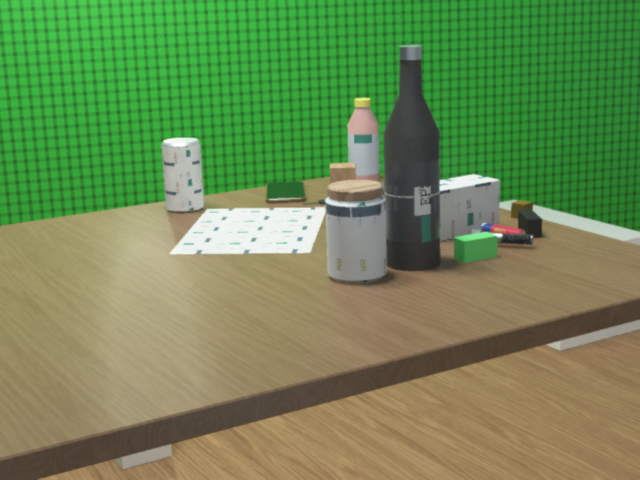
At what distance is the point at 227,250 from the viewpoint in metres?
1.643

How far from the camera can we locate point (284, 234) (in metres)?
1.726

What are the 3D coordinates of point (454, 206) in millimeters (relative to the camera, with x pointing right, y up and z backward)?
(202, 50, -1650)

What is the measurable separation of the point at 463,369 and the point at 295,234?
1916 mm

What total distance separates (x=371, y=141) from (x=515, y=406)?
1.413 metres

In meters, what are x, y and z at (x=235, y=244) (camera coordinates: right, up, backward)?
(-0.129, -0.007, -1.675)

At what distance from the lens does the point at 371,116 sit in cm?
207.8

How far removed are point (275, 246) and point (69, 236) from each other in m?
0.351

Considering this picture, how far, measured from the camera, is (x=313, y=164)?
422.1 centimetres

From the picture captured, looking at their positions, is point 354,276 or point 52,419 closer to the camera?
point 52,419

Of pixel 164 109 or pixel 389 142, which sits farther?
pixel 164 109

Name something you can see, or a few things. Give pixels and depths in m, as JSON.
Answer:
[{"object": "block", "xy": [530, 222], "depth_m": 1.645}]

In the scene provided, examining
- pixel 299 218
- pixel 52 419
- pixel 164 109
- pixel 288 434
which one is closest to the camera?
pixel 52 419

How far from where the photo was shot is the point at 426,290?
1415 mm

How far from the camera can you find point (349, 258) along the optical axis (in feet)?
4.729

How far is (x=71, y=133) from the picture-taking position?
3.948m

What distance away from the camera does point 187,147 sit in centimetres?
186.7

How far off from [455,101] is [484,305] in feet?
10.021
